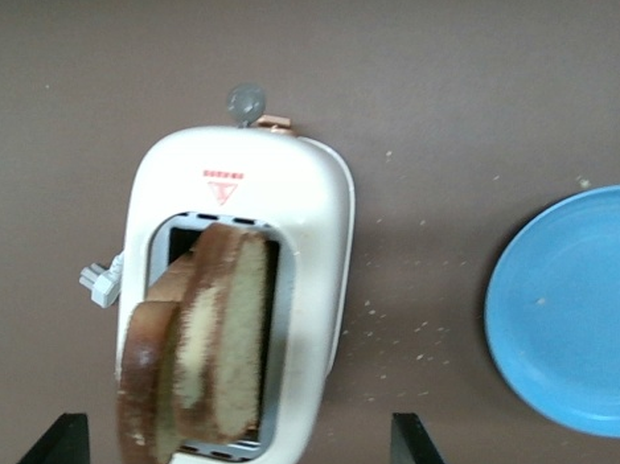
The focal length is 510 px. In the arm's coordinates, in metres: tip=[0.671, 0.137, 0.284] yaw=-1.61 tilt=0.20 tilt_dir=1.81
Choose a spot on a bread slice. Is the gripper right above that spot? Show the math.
Bread slice: at (221, 329)
Spot straight below the gripper: (299, 307)
Offset right in the picture ≈ -0.022 m
Offset up in the picture ≈ 0.012 m, after correcting for the viewing angle (in raw pixels, the point is below the landing spot)
Picture right, in the arm's axes = (cos(yaw), sin(yaw)) = (cos(-1.61), sin(-1.61)) = (-0.039, -0.999)
Picture up, in the arm's axes = (-sin(yaw), cos(yaw)) = (0.999, -0.039)
Move = offset right × picture right + offset up × picture up = -0.022 × (-0.039, -0.999) + 0.012 × (0.999, -0.039) = (0.013, 0.022) m
Target = tip + move = (0.671, 0.137) + (0.013, 0.022) = (0.684, 0.159) m
Length of the move = √(0.013² + 0.022²) = 0.026 m
Lined up (within 0.02 m)? 0.026 ≥ 0.02, so no
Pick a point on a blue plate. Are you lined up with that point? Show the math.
Blue plate: at (588, 313)
Spot straight below the gripper: (299, 307)
Offset right in the picture ≈ 0.213 m
Offset up in the picture ≈ -0.044 m
Picture right, in the arm's axes = (cos(yaw), sin(yaw)) = (cos(-1.61), sin(-1.61)) = (-0.039, -0.999)
Picture up, in the arm's axes = (-sin(yaw), cos(yaw)) = (0.999, -0.039)
Move = offset right × picture right + offset up × picture up = 0.213 × (-0.039, -0.999) + (-0.044) × (0.999, -0.039) = (-0.052, -0.211) m
Target = tip + move = (0.671, 0.137) + (-0.052, -0.211) = (0.619, -0.074) m
Length of the move = √((-0.052)² + (-0.211)²) = 0.217 m
Lined up (within 0.02 m)? 0.217 ≥ 0.02, so no
